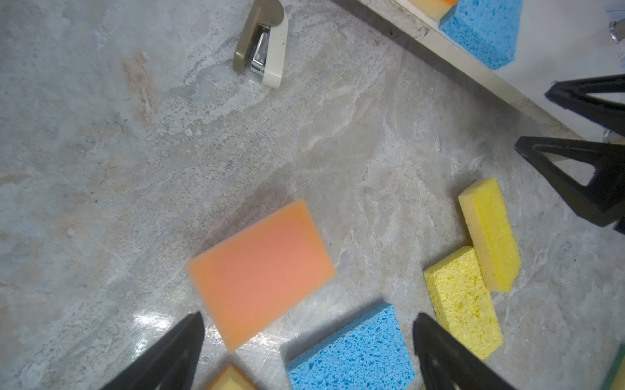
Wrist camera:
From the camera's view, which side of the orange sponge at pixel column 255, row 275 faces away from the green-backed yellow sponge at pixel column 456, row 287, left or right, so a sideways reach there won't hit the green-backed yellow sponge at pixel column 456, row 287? Left.
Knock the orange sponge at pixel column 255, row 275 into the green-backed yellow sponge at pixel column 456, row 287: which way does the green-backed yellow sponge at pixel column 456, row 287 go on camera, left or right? Right.
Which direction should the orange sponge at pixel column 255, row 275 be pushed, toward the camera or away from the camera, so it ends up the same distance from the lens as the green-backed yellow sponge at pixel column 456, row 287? Away from the camera.
